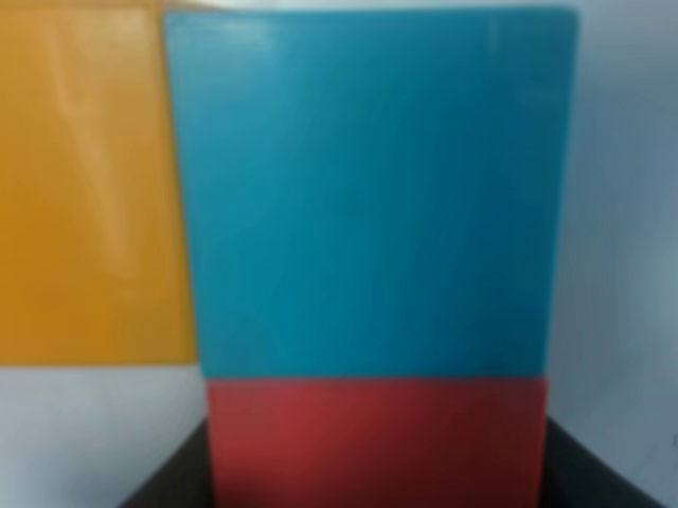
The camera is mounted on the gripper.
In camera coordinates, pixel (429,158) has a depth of 7 centimeters.
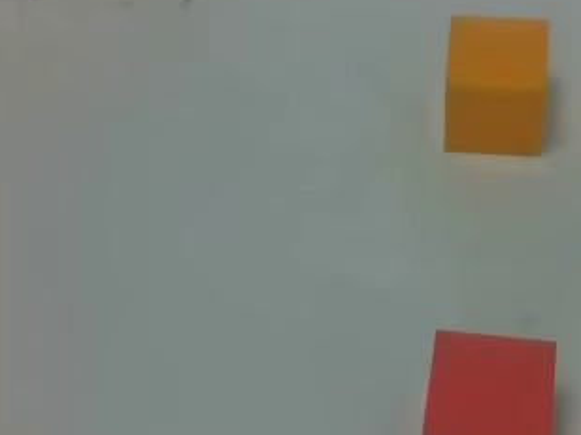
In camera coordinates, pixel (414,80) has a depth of 46 centimeters.
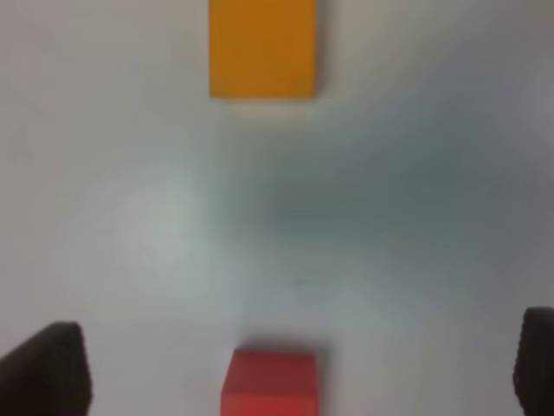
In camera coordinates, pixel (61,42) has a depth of 22 centimeters.
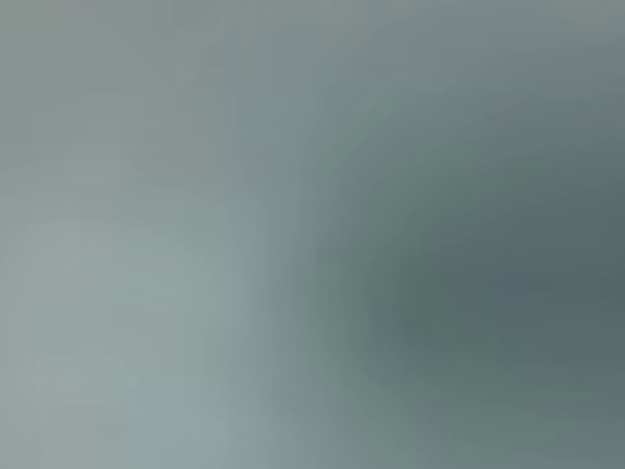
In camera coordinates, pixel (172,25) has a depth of 20 centimeters.
